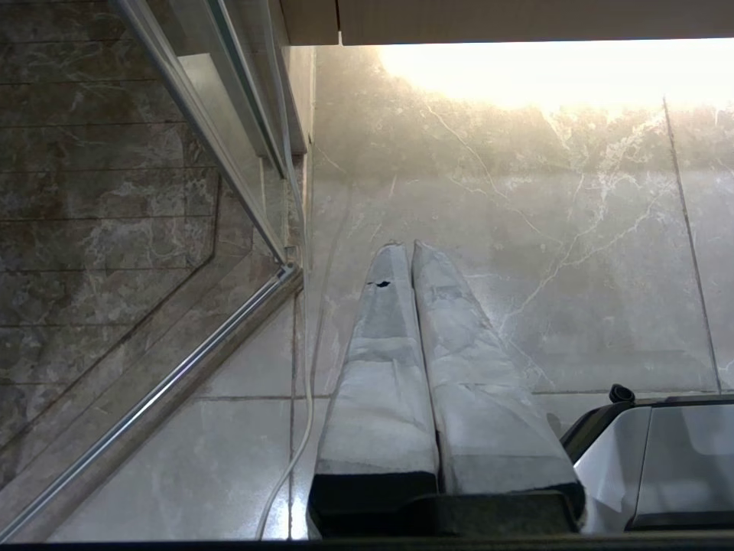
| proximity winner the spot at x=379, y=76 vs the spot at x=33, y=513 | The spot at x=33, y=513 |
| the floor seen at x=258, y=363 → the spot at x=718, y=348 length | 64 centimeters |
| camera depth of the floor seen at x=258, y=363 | 68 centimeters |
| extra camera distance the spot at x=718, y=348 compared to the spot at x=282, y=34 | 14 centimeters |
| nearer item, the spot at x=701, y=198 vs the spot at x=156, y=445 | The spot at x=156, y=445 |
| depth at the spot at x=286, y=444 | 65 centimeters |
